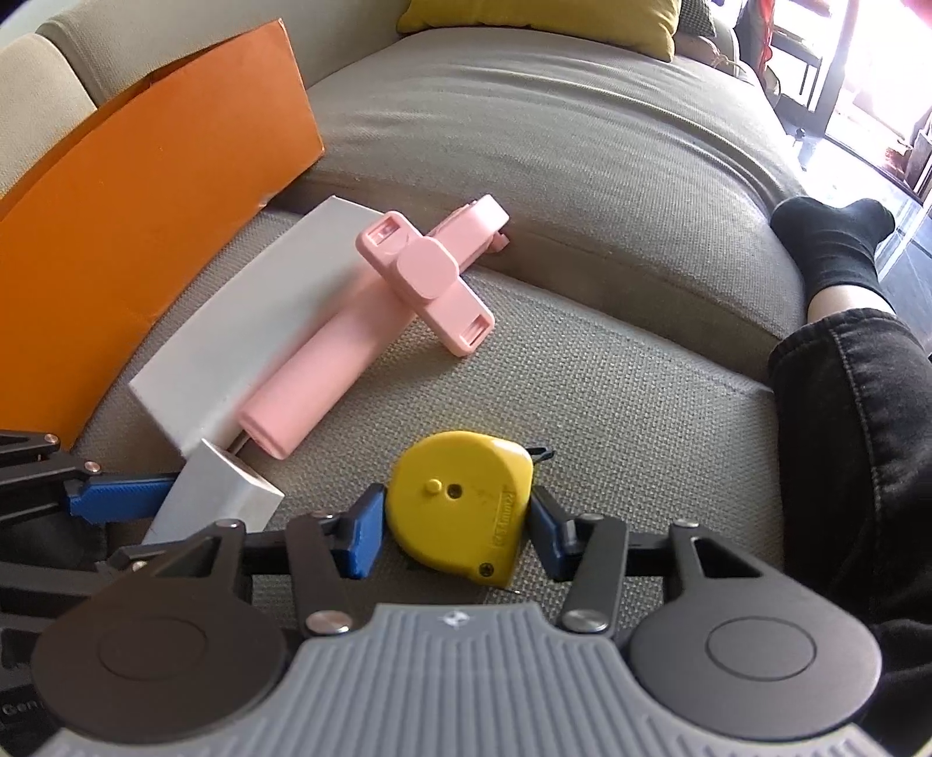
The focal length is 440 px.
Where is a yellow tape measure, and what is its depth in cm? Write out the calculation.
Pixel: (458, 487)
Edges: (441, 571), (472, 432)
Size in the image = sqrt((472 - 441)^2 + (571 - 432)^2) = 142 px
True size: about 4.0 cm
Distance from the camera = focal length * true size / size in the image = 440 * 4.0 / 142 = 12.4 cm
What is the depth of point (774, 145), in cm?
31.2
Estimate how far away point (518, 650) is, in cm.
5.2
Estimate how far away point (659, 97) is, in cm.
32.1
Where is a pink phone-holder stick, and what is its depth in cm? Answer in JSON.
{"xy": [412, 277], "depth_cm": 17.3}
